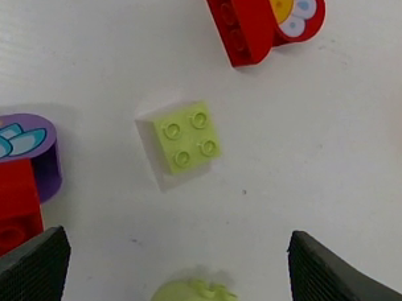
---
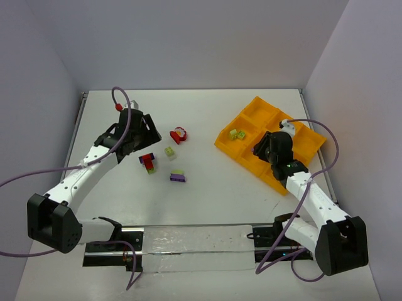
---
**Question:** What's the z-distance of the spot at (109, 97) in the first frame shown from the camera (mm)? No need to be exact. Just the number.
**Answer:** 300

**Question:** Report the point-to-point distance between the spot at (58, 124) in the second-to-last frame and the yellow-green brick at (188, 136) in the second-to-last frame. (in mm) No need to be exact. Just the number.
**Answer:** 74

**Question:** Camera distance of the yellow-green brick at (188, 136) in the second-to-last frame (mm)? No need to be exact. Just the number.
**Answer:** 279

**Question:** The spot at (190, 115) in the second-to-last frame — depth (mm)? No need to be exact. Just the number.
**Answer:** 277

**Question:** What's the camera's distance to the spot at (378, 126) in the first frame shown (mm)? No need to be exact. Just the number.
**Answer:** 374

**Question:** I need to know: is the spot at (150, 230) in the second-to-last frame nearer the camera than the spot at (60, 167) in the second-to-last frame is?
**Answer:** no

